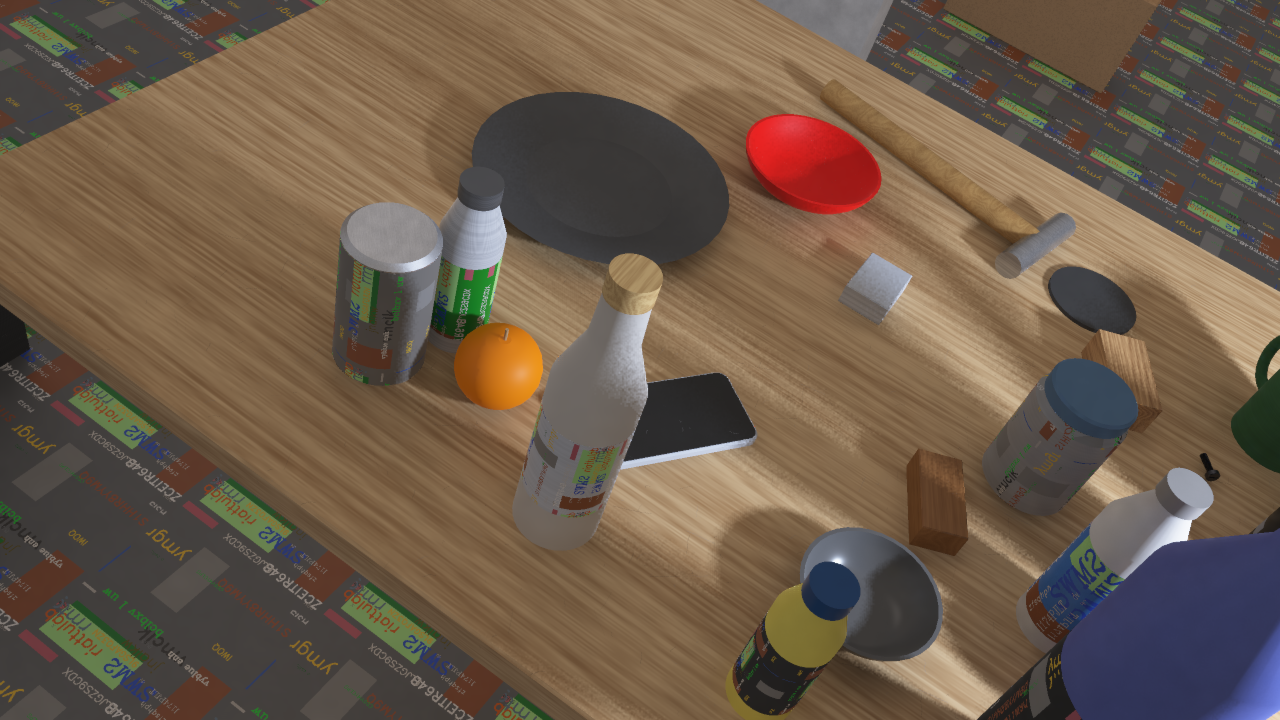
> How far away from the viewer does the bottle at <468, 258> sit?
30.8 in.
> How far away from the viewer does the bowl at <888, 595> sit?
31.4 in.
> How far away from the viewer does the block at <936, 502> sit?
33.0 in.
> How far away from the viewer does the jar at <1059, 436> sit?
32.3 in.
